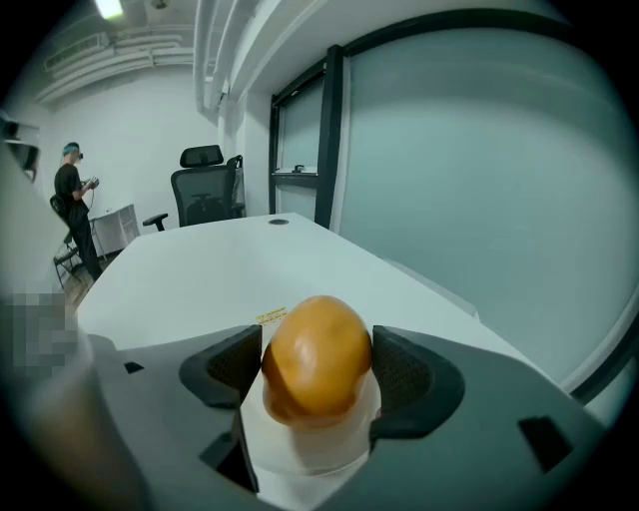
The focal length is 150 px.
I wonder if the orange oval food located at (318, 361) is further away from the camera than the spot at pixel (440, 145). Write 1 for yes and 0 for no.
0
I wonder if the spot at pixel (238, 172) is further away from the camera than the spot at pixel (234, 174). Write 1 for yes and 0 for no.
1
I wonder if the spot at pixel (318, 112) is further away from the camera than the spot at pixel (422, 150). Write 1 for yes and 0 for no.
1
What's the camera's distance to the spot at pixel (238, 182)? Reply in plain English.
1462 millimetres.
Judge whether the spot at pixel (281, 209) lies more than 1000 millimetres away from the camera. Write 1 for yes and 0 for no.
1
